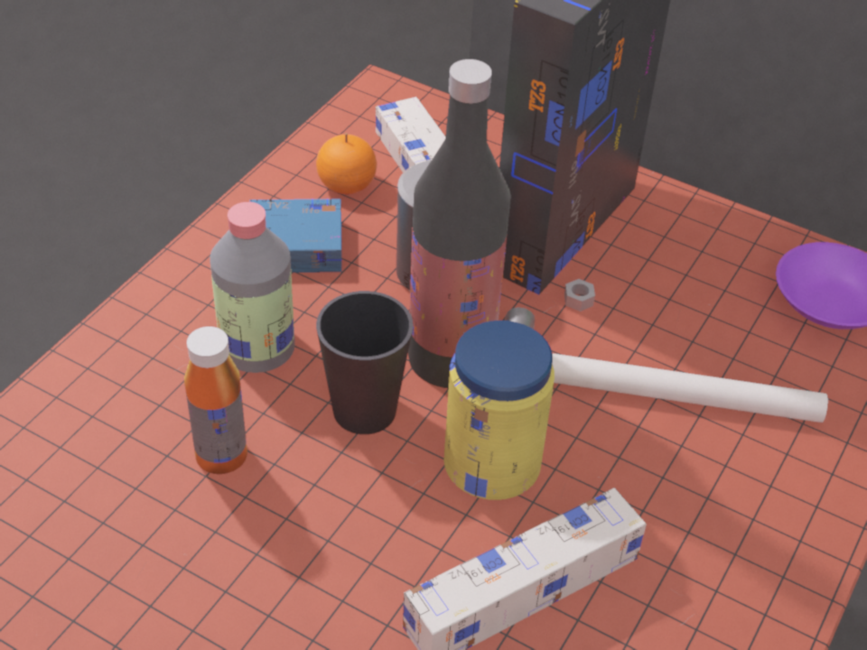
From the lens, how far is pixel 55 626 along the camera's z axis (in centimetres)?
95.5

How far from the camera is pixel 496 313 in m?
1.097

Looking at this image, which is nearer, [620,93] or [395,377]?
[395,377]

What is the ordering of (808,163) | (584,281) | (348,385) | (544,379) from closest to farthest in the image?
(544,379) < (348,385) < (584,281) < (808,163)

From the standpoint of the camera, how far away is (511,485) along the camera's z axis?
1.032 metres

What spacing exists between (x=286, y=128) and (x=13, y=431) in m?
1.476

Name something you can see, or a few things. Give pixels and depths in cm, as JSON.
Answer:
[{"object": "bottle", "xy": [215, 403], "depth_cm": 99.6}]

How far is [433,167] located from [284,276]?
167mm

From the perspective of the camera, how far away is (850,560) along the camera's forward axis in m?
1.022

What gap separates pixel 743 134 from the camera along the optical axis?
1.586 metres

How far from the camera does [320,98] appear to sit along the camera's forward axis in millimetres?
2551

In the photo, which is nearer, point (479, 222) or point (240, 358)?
point (479, 222)

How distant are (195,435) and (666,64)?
82.6cm

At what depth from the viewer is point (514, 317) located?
3.804 feet

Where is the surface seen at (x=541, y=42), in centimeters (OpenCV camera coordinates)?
(8.5, -22.4, 103.8)

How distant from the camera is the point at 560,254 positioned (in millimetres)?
1217

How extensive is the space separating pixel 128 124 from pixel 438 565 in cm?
167.6

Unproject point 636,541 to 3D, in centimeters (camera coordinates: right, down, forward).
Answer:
(15.4, 16.4, 99.2)
